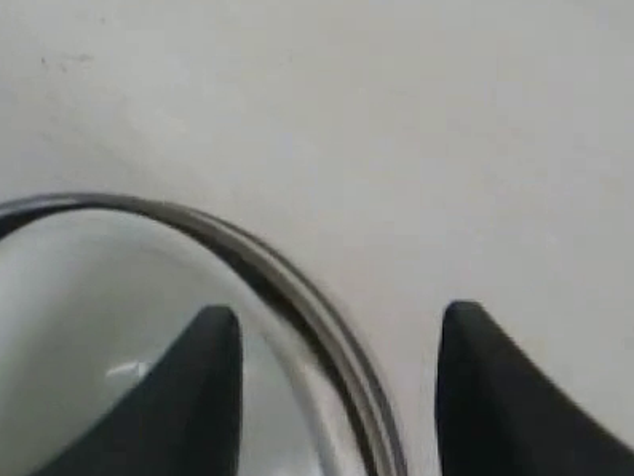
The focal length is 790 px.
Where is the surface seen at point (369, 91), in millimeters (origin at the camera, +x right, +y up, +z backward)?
(17, 46, -244)

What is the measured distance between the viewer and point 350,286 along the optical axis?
0.787 feet

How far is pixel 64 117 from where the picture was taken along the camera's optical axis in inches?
10.32

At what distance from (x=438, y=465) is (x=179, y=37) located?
0.189m

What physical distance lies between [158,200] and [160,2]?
67 millimetres

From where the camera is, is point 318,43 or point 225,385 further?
point 318,43

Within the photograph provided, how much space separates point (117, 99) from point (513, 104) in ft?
0.421

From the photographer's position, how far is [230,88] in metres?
0.253

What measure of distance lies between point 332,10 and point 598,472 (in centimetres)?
19.8

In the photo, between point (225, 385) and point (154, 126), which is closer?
point (225, 385)

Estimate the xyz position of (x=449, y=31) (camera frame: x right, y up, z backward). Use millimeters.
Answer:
(42, 65, -241)

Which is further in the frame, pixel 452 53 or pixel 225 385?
pixel 452 53

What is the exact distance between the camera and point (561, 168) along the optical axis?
231 mm

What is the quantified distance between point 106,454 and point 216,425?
13 mm

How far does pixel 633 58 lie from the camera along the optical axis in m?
0.230

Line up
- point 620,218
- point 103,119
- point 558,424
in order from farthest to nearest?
1. point 103,119
2. point 620,218
3. point 558,424

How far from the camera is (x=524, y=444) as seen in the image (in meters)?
0.081

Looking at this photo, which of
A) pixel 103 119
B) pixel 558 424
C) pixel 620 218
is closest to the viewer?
pixel 558 424

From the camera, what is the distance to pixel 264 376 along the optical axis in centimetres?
23.0

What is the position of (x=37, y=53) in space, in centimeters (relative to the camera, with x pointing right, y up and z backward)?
(-9.5, 6.3, -26.6)

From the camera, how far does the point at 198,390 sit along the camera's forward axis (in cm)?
9.4

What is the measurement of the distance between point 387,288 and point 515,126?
6.2 cm

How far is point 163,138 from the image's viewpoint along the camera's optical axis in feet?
0.838
